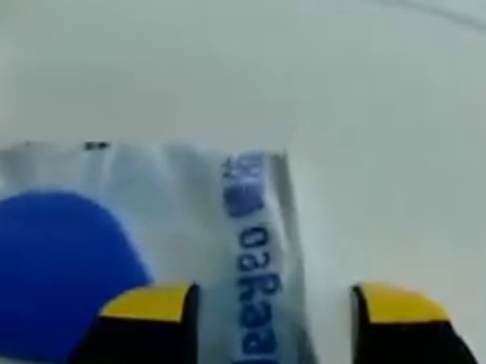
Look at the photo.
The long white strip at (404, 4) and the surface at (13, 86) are 26.7 cm apart.
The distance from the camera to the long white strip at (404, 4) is 21.6 cm.
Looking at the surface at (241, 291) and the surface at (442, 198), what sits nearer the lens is the surface at (241, 291).
